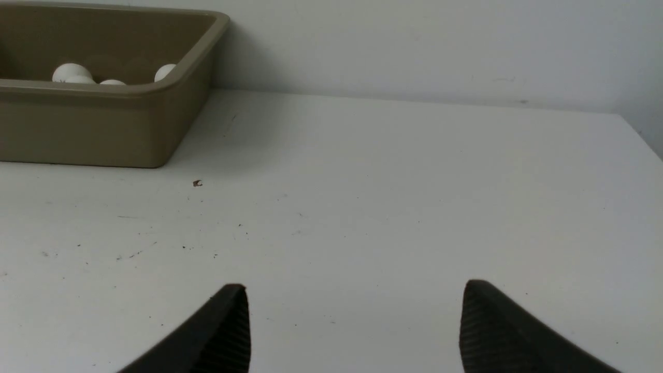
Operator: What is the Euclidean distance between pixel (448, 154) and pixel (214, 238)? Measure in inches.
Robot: 9.9
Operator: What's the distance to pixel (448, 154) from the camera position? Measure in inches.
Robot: 19.0
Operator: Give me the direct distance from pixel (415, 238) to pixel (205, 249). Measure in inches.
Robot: 6.4
